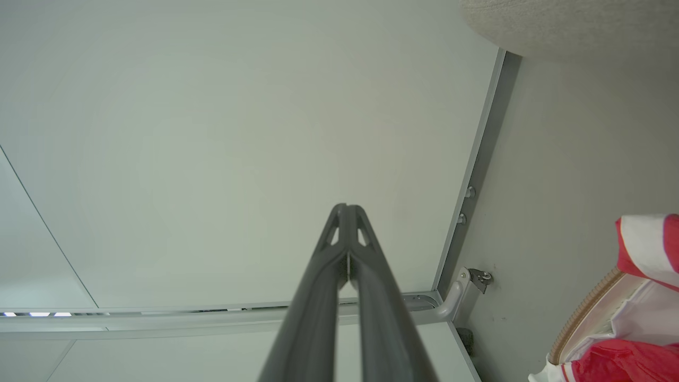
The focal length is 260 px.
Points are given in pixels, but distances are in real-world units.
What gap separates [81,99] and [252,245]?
530 mm

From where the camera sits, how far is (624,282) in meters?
0.29

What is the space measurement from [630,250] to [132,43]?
2.739ft

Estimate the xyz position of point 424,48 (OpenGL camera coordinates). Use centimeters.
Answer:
(18.7, 31.1, -56.5)

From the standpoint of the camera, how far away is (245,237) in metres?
0.76

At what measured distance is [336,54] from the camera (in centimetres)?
55.8

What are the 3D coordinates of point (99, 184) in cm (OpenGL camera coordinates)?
(-60.3, 1.5, -63.6)

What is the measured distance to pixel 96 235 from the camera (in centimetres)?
70.3

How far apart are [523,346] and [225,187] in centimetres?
84.1

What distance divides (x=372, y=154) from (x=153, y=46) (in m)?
0.53

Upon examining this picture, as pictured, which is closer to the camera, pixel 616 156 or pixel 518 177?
pixel 616 156

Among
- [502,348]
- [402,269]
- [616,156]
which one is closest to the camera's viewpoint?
[616,156]

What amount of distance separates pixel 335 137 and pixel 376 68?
0.18m

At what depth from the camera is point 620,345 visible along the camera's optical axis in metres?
0.31

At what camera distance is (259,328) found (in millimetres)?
821

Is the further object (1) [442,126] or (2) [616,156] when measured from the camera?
(1) [442,126]

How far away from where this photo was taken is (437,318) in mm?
805

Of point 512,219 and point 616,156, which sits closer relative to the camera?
point 616,156

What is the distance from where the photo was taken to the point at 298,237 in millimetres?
778

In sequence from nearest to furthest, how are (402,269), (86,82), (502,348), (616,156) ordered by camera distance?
1. (616,156)
2. (86,82)
3. (502,348)
4. (402,269)

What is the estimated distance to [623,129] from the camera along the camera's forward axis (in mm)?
399

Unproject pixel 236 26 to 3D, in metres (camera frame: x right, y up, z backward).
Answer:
(-0.207, 0.332, -0.517)

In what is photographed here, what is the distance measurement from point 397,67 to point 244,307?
883 millimetres
